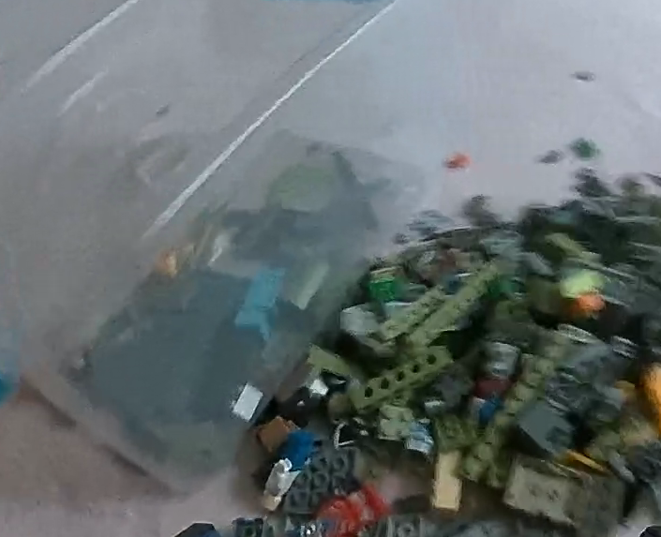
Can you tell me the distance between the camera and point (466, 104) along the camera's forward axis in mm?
469

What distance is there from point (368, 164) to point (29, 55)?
48.3 centimetres

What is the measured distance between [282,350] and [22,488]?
161mm

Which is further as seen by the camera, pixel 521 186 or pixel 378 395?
pixel 521 186

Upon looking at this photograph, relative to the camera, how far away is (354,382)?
1.053 ft

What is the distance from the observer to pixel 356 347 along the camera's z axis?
33.0cm

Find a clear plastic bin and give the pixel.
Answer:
[163,116]

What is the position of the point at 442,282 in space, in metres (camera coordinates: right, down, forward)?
(0.056, 0.007, 0.349)

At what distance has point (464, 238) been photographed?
1.239 ft

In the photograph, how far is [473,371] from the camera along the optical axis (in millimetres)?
313

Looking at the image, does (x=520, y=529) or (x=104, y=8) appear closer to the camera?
(x=520, y=529)

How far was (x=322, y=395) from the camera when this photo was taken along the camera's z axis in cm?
32.2

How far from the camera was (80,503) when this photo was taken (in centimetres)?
32.1

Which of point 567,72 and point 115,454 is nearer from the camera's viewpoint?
point 115,454

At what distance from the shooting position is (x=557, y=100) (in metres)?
0.460

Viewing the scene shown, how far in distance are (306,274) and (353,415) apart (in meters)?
0.083

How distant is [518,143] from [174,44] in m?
0.228

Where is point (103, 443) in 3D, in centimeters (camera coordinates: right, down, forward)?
(-12.0, 8.7, 34.1)
